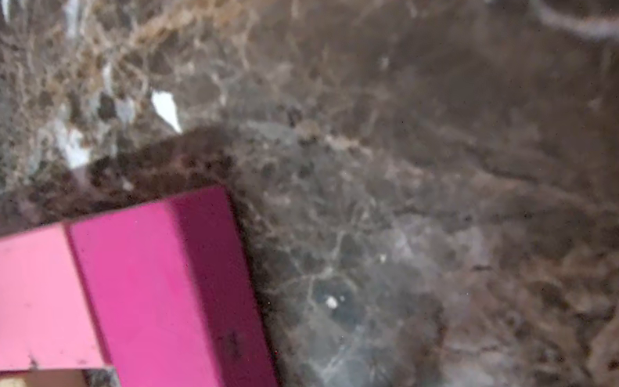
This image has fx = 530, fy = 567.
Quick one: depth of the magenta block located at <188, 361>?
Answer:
about 95mm
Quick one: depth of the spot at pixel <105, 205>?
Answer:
about 124mm
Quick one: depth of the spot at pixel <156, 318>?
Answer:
about 98mm
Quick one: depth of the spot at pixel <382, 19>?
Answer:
about 81mm
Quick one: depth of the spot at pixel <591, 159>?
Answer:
about 68mm
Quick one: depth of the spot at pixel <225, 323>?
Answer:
about 95mm
